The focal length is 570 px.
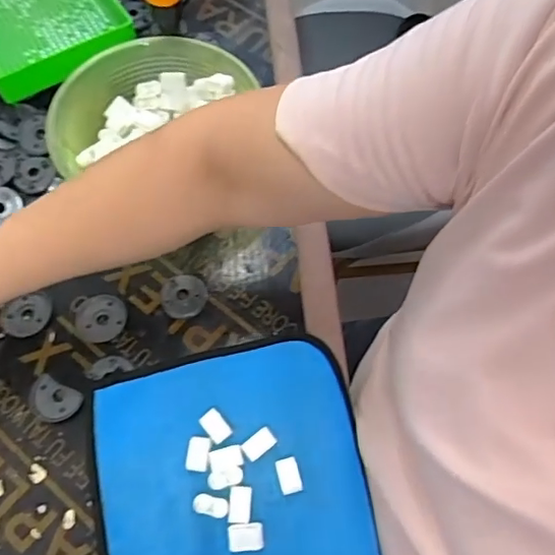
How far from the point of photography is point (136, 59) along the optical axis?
1.815ft

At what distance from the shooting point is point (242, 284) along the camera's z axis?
514 mm

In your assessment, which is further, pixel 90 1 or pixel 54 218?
pixel 90 1

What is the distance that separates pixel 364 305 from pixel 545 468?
2.390ft

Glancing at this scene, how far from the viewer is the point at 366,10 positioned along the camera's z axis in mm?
885

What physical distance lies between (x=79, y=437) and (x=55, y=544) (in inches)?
3.09

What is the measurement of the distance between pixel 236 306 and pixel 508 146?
11.82 inches

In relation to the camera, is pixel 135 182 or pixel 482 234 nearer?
pixel 482 234

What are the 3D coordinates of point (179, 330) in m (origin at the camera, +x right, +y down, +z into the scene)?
(-0.086, 0.047, 0.495)

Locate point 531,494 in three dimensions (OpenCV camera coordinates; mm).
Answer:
(118, 101, 264)

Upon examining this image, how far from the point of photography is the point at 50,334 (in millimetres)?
496

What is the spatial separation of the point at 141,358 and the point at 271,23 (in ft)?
1.310

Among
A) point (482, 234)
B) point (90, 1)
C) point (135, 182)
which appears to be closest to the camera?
point (482, 234)

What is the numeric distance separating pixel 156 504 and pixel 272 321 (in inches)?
6.85

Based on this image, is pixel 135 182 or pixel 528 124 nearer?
pixel 528 124

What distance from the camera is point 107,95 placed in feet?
1.842

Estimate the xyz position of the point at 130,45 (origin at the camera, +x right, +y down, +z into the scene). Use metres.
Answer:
(-0.141, -0.222, 0.542)

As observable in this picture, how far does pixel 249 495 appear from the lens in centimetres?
43.0

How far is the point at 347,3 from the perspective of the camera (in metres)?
0.884

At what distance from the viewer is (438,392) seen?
0.994 ft

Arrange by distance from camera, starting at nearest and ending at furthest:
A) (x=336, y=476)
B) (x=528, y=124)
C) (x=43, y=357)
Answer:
(x=528, y=124), (x=336, y=476), (x=43, y=357)

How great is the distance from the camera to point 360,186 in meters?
0.313

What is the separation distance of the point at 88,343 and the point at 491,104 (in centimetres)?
37.4
